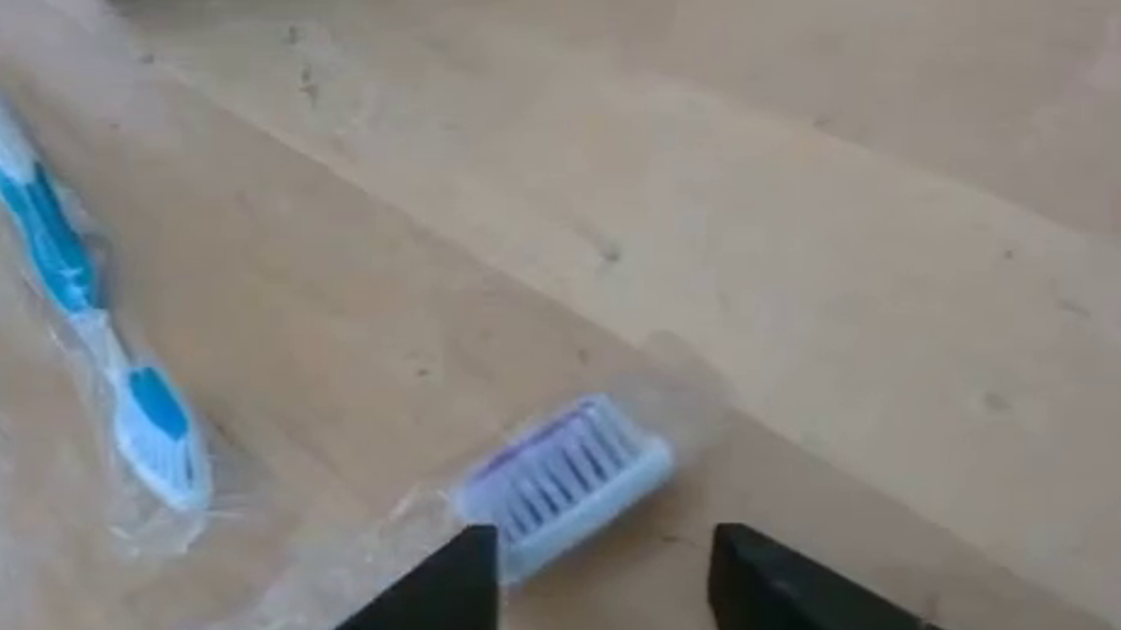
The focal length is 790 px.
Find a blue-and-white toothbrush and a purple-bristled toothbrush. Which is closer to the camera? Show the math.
Blue-and-white toothbrush: at (79, 285), depth ≈ 16.8 cm
Purple-bristled toothbrush: at (565, 473), depth ≈ 11.5 cm
Depths: 11.5 < 16.8
Answer: purple-bristled toothbrush
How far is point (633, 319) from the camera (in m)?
0.122
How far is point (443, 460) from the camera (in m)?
0.126
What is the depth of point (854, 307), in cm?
11.1
